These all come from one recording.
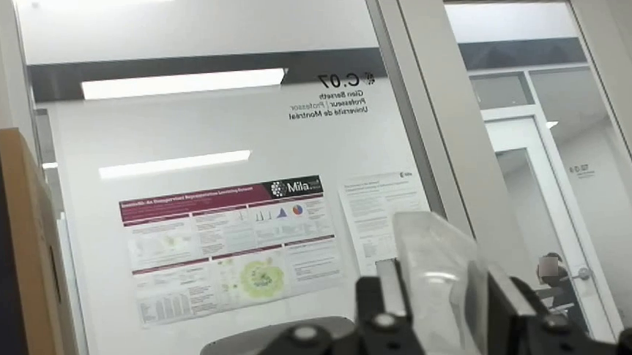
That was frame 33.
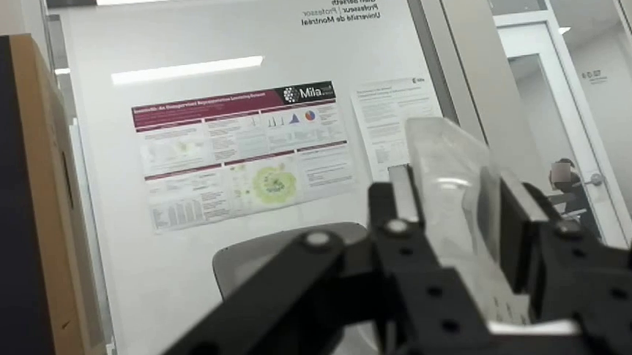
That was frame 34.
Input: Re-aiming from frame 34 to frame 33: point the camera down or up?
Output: up
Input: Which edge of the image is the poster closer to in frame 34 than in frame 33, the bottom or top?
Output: top
